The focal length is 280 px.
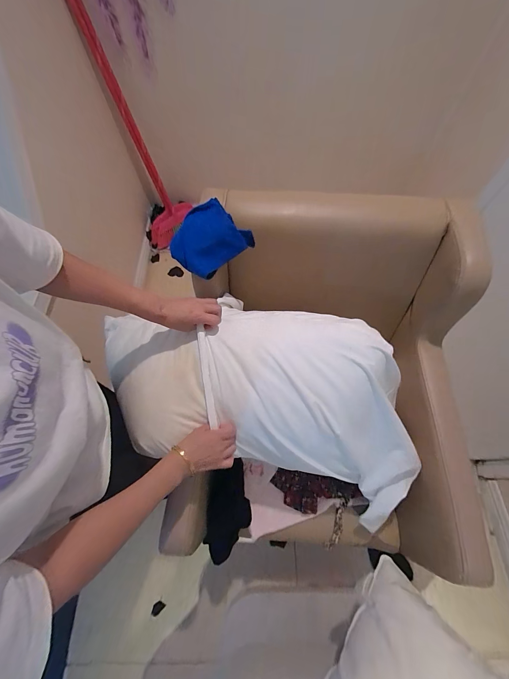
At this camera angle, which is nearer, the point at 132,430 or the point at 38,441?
the point at 38,441

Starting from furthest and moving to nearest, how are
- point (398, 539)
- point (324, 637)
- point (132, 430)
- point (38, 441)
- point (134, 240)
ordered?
1. point (134, 240)
2. point (324, 637)
3. point (398, 539)
4. point (132, 430)
5. point (38, 441)

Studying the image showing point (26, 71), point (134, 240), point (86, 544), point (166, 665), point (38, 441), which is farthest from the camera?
point (134, 240)

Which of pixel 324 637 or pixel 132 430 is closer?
pixel 132 430

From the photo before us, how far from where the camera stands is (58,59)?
103.0 centimetres

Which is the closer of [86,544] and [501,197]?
[86,544]

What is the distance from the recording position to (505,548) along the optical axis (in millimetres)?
989

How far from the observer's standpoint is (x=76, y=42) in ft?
3.318

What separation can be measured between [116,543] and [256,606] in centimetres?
91.5

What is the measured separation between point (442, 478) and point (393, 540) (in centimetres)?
22.5

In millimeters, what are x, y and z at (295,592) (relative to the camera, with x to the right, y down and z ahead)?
(140, 870, 949)

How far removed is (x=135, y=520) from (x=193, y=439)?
0.140m

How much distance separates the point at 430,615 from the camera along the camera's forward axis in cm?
50.0

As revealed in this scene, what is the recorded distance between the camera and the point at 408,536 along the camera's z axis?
2.095ft

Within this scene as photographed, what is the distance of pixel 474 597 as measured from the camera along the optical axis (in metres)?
1.036

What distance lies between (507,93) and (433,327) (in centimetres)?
81.6

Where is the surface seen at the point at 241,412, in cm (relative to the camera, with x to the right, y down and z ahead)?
(-2.4, 13.4, 50.4)

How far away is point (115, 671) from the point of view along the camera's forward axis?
928 millimetres

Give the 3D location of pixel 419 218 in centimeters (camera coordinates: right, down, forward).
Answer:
(35.4, -25.7, 58.9)

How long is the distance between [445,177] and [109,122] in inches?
57.98

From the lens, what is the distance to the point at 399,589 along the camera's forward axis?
0.554 meters

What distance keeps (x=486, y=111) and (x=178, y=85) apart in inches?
44.82

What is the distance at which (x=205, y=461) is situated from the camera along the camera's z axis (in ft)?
1.544
